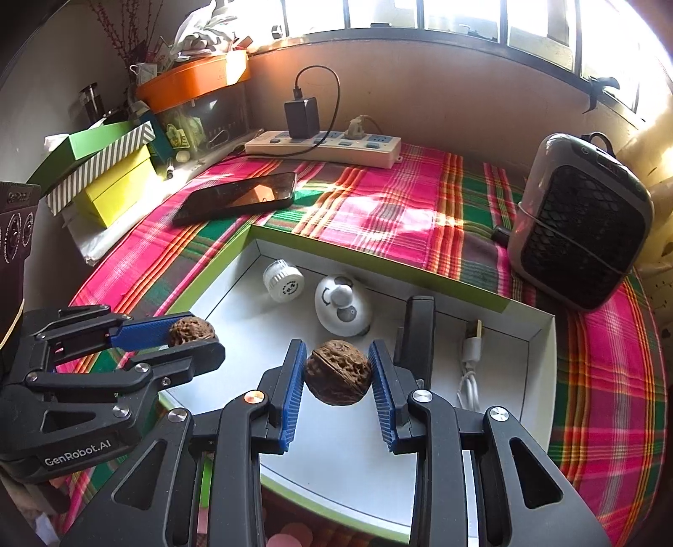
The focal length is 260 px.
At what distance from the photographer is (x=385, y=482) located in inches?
4.24

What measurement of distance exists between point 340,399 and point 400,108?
46.7 cm

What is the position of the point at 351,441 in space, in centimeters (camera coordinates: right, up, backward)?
(0.9, -8.9, -12.6)

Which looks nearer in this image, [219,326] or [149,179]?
[219,326]

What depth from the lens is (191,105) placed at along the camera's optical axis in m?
0.360

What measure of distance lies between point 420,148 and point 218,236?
342mm

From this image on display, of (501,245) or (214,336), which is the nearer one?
(214,336)

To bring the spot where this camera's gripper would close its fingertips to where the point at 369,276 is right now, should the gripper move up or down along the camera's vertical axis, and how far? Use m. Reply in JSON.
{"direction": "up", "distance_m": 0.041}

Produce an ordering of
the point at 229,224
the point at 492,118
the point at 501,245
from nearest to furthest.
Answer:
the point at 501,245 < the point at 229,224 < the point at 492,118

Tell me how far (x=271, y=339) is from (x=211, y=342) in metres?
0.057

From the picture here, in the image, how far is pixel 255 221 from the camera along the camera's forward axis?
0.265 m

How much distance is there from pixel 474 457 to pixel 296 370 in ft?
0.242

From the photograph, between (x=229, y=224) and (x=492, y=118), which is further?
(x=492, y=118)

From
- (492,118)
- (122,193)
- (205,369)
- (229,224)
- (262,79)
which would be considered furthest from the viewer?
(262,79)

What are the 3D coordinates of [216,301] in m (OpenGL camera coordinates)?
(-0.093, -0.015, -0.189)

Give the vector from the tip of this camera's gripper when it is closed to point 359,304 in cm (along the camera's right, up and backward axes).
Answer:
(1.5, 2.2, -3.6)

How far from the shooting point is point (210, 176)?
0.367 m

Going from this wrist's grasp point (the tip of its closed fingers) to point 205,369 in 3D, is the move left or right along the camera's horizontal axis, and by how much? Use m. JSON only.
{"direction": "left", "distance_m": 0.069}

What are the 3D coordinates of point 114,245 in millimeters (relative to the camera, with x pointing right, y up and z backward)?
(-345, 57, -293)

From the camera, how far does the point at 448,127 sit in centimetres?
35.8

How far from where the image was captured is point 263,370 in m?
0.157

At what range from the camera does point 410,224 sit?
0.789 ft

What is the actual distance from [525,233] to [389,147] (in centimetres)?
22.4

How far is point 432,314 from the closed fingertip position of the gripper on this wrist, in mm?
60

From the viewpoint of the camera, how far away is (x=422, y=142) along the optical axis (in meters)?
0.402

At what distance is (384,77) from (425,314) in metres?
0.434

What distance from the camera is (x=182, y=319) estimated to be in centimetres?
13.2
